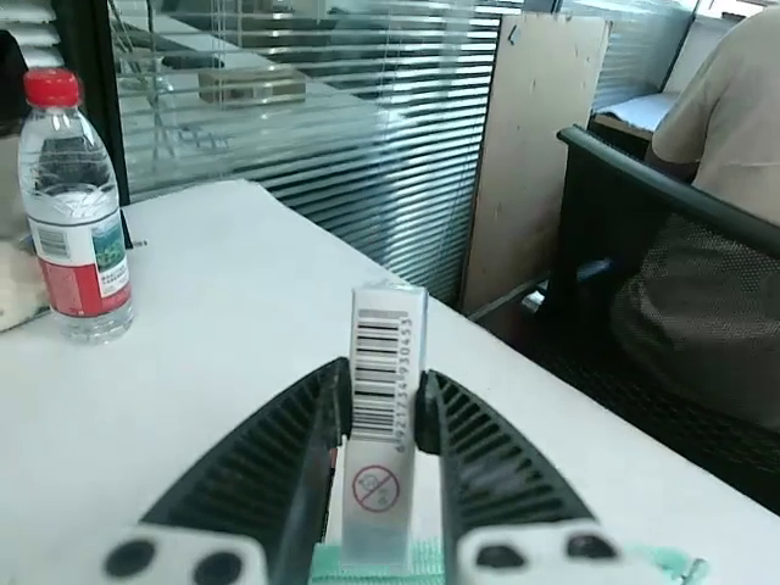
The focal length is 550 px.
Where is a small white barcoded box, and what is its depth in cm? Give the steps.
Position in the image: (388, 311)
Edges: (352, 423), (413, 426)
Apparent span = sqrt((413 - 352)^2 + (426 - 423)^2) = 61 px
Physical span: about 1.6 cm
Depth = focal length * physical span / apparent span = 550 * 1.6 / 61 = 14.4 cm
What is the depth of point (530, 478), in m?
0.097
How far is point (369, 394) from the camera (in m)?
0.139
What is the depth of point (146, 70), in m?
0.674
